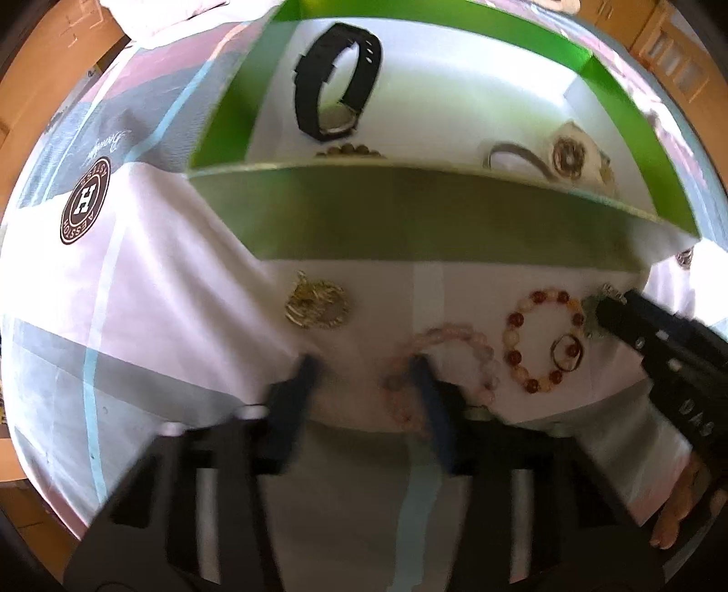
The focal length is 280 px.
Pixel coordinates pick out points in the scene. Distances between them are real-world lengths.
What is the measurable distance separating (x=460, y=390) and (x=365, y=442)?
52 mm

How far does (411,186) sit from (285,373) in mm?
94

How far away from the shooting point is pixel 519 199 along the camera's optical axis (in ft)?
0.245

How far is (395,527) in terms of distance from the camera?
0.101 metres

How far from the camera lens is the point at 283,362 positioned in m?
0.120

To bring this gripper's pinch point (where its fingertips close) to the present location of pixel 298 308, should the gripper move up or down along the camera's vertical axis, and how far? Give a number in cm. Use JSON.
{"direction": "up", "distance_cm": 2.7}

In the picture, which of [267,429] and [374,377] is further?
[374,377]

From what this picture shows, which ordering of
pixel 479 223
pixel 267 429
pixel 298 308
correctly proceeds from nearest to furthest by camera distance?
1. pixel 267 429
2. pixel 479 223
3. pixel 298 308

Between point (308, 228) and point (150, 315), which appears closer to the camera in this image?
point (308, 228)

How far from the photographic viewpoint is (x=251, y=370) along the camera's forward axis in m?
0.118

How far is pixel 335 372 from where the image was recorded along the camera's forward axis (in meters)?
0.120

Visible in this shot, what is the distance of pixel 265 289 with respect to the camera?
0.128 meters

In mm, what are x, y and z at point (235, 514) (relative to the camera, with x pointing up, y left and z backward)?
(-49, 28, -41)

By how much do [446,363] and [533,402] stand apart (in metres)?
0.057

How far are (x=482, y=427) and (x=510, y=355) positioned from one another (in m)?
0.066

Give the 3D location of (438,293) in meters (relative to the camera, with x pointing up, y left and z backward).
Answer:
(-0.002, -0.036, -0.131)

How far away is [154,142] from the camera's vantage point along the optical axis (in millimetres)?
151

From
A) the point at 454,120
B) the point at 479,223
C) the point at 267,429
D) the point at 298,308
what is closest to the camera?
the point at 267,429

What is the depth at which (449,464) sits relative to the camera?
0.066 metres

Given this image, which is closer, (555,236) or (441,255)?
(555,236)

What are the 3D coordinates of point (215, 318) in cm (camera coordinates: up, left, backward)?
(-1.4, 7.2, -12.2)

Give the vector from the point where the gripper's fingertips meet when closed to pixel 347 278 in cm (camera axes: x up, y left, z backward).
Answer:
(4.0, 0.7, -0.1)

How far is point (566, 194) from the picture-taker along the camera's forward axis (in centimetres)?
6.8

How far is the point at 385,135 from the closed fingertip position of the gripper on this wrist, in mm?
132

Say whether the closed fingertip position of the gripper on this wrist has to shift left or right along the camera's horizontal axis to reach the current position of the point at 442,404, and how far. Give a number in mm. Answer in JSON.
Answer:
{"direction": "right", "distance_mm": 26}

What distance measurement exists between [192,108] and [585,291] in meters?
0.316

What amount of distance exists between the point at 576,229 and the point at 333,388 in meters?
0.126
